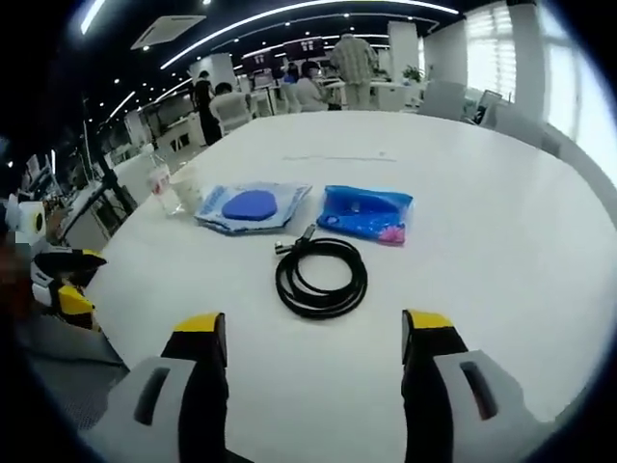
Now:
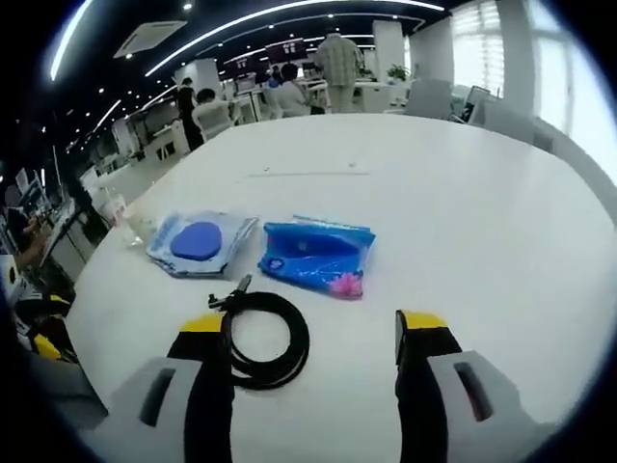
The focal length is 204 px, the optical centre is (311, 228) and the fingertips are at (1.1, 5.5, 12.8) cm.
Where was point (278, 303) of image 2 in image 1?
[339, 247]
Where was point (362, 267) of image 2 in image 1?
[404, 221]
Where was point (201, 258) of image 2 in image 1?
[257, 218]
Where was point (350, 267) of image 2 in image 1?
[394, 221]
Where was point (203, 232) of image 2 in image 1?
[257, 198]
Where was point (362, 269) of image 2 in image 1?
[403, 223]
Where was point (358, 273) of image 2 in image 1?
[400, 226]
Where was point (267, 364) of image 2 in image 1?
[334, 293]
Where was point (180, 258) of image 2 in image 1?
[233, 220]
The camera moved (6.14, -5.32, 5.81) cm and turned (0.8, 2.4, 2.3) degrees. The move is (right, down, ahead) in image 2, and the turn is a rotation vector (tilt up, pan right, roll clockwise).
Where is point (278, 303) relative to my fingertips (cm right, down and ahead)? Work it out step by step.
Same point in image 1: (339, 247)
Lens distortion: too large to triangulate
Depth by eye ≈ 20.5 cm
Right of the camera ≈ -3.6 cm
Down from the camera ≈ 8.0 cm
Offset = (right, down, depth) - fingertips = (-3.6, 8.0, 20.5) - (1.1, 5.5, 12.8) = (-4.7, 2.5, 7.7) cm
Would the fingertips close on that exact spot? no
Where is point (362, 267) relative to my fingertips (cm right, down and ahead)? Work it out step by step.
Same point in image 1: (404, 221)
Lens distortion: small
Without the rotation = (404, 221) rotated by (-0.8, -2.4, -2.3) degrees = (394, 220)
Shift in y = 220 - 267 = -47 px
Pixels from centre = 220 - 228 = -8 px
Depth = (focal length × move down - pixels from centre × move ahead) / shift = (204 × (-5.32) - (-8) × 5.81) / (-47) = (-1085.28 - (-46.48)) / (-47) = -1038.8 / (-47) = 22.1 cm
Right of the camera ≈ 5.7 cm
Down from the camera ≈ 4.4 cm
Offset = (right, down, depth) - fingertips = (5.7, 4.4, 22.1) - (1.1, 5.5, 12.8) = (4.6, -1.1, 9.3) cm
Would the fingertips close on that exact spot? no
